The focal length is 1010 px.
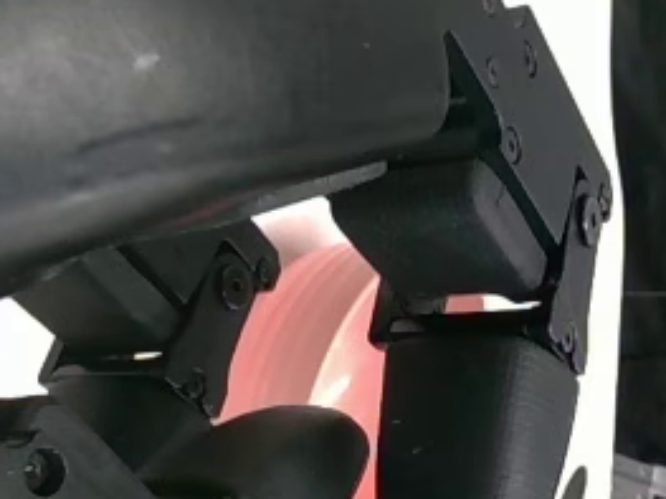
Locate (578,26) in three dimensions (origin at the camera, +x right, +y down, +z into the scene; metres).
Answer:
(0.127, -0.114, 0.524)

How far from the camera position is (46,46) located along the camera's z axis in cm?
6.8

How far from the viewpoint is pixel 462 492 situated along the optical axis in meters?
0.128

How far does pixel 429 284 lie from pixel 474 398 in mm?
16

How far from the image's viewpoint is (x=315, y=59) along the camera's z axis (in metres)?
0.087

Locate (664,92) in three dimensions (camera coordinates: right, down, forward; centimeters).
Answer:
(29.3, -13.9, 88.4)

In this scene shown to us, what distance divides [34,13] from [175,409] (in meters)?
0.074

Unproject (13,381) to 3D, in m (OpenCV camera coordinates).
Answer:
(-0.081, 0.035, 0.268)

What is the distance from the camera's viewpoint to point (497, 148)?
0.118 meters

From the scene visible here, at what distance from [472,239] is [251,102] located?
49 millimetres

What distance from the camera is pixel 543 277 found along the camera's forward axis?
132 mm

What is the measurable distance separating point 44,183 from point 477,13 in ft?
0.203

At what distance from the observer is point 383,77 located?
3.74 inches

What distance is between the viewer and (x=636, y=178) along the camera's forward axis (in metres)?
0.941

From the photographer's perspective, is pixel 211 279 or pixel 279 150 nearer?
pixel 279 150

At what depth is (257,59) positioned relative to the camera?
82 mm

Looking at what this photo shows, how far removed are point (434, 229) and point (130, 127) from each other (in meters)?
0.057

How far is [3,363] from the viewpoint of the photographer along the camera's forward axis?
0.868ft

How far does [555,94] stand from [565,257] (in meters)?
0.021
